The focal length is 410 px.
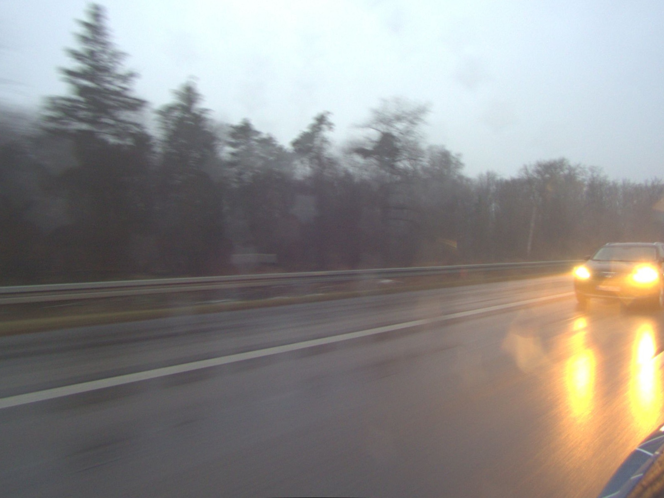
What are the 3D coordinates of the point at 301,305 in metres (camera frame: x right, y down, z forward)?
(-0.81, 1.43, 10.82)

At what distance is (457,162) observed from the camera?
70.3 m

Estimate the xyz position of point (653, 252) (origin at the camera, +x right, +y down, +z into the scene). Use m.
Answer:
(9.14, 0.10, 12.06)

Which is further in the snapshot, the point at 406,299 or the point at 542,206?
the point at 542,206

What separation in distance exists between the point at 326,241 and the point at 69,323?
33757 millimetres

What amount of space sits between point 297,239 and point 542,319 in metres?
32.8

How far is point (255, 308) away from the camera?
10.0 meters

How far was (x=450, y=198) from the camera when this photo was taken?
5374cm

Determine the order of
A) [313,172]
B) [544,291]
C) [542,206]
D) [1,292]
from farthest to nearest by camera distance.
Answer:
[542,206]
[313,172]
[544,291]
[1,292]

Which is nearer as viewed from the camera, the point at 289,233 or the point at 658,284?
the point at 658,284

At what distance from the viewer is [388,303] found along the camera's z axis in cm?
1083

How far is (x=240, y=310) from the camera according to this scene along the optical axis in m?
9.65

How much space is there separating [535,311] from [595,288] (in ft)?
8.41

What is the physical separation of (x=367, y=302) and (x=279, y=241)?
30843 mm

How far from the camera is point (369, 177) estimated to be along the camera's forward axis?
3916 cm

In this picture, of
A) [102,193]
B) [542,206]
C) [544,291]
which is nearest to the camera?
[544,291]

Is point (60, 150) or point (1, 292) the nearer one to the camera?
point (1, 292)

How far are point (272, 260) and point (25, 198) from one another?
21.9 meters

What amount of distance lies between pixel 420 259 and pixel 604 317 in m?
29.5

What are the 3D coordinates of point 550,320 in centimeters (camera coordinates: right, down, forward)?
(445, 139, 857)

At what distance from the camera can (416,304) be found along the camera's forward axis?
10.9 meters

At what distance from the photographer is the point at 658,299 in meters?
10.6

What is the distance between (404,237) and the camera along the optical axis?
134 feet
